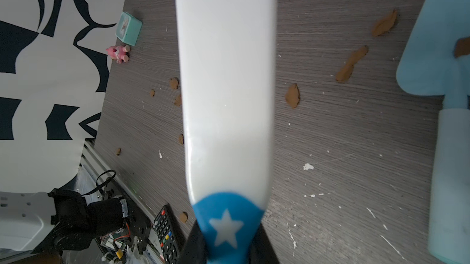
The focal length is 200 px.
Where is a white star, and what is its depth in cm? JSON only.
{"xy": [225, 226], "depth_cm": 7.1}
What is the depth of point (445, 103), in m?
0.163
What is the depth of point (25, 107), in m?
0.505
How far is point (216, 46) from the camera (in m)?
0.063
